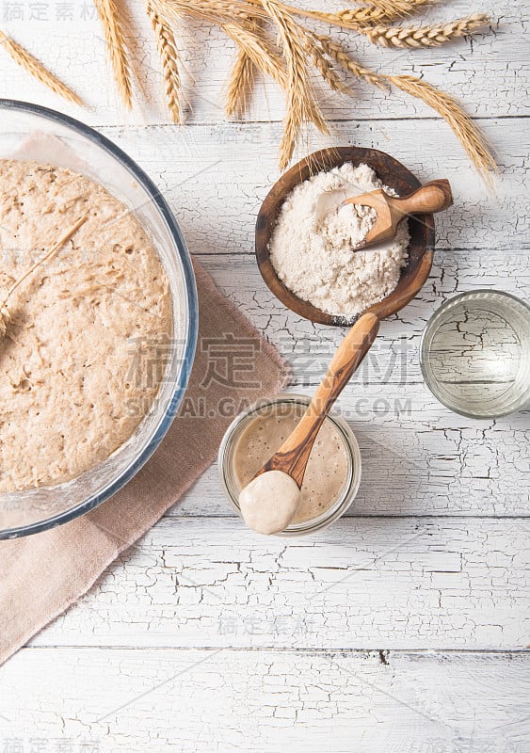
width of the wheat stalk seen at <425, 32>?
1.3 cm
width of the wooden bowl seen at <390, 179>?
11.4 cm
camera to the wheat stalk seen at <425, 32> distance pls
59.8 cm
